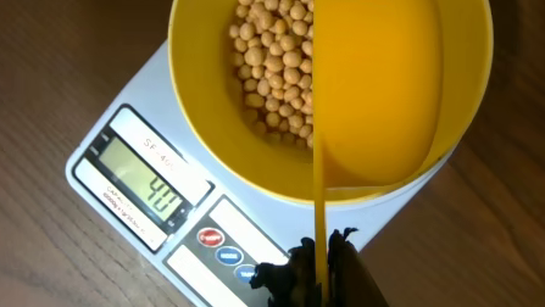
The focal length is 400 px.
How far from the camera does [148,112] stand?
0.718 ft

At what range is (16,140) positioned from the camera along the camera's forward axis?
0.257 m

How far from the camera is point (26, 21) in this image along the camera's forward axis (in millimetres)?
250

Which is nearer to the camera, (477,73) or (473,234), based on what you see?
(477,73)

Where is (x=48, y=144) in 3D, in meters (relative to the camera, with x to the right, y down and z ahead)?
(-0.135, -0.006, 0.254)

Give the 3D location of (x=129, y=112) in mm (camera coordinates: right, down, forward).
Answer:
(-76, -22, 221)

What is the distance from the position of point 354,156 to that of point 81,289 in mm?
232

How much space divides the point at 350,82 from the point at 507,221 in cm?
18.6

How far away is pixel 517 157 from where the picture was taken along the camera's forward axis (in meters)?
0.211

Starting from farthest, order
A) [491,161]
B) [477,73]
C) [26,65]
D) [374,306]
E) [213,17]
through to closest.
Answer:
[26,65] > [491,161] > [213,17] > [477,73] > [374,306]

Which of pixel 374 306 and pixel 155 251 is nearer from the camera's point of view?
pixel 374 306

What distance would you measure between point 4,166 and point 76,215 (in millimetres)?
54

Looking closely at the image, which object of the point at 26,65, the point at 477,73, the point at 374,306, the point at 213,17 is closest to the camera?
the point at 374,306

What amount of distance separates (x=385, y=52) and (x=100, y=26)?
0.698 feet

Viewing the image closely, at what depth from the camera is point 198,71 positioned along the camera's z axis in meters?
0.163

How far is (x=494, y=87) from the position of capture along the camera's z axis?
8.26 inches

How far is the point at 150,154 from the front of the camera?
0.223 metres

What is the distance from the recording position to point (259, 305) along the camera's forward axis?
0.729ft

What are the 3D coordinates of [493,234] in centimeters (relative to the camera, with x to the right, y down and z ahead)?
(12.6, 4.7, 21.6)

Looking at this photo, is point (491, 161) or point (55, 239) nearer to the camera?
point (491, 161)

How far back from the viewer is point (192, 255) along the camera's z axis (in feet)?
0.745

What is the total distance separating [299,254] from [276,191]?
5.9cm

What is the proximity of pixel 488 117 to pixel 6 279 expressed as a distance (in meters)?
0.306
